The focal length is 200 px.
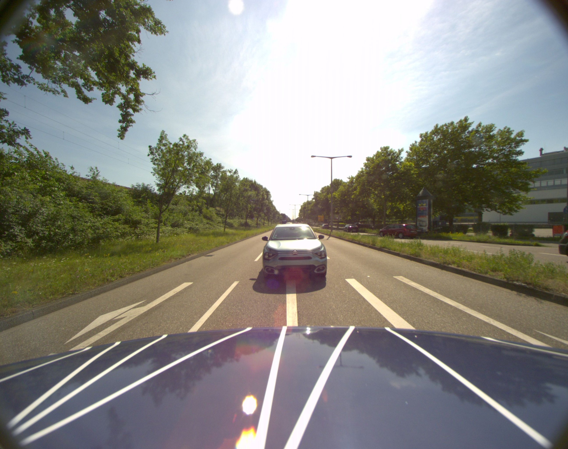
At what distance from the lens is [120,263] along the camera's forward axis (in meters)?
7.97

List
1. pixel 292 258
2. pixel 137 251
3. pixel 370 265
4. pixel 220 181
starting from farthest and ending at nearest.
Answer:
1. pixel 220 181
2. pixel 137 251
3. pixel 370 265
4. pixel 292 258

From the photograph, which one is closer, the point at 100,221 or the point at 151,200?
the point at 100,221

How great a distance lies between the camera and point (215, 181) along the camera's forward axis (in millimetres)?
41940

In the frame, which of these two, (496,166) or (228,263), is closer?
(228,263)

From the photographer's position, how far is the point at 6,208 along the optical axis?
323 inches

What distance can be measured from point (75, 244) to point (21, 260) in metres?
2.20

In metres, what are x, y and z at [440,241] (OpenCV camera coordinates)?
(14.07, 1.30, 18.09)

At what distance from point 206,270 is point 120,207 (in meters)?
13.1

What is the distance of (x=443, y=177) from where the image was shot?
1134 inches

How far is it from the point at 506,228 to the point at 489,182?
6359 mm

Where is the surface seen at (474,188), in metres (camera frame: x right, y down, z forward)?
(24.46, -4.94, 25.76)

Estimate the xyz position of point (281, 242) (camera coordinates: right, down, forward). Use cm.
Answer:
(-15, 57, 722)

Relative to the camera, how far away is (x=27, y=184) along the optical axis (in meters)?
9.74

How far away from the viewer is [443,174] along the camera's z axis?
27475mm

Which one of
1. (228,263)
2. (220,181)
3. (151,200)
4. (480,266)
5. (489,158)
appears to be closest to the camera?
(480,266)

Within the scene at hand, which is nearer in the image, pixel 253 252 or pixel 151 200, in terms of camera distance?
pixel 253 252

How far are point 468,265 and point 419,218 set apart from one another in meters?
18.4

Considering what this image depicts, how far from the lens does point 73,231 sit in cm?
1063

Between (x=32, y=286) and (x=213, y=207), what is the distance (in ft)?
116

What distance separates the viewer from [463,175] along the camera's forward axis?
2364 centimetres

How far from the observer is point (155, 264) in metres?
7.57

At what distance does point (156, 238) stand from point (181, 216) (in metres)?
9.41
